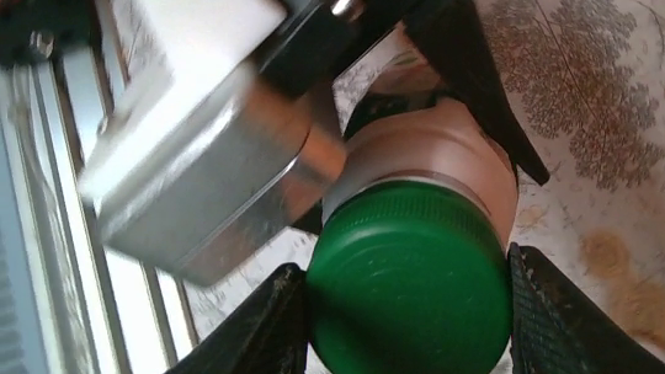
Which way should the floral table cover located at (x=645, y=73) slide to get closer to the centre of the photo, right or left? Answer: Left
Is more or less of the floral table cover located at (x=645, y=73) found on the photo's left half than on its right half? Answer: Less
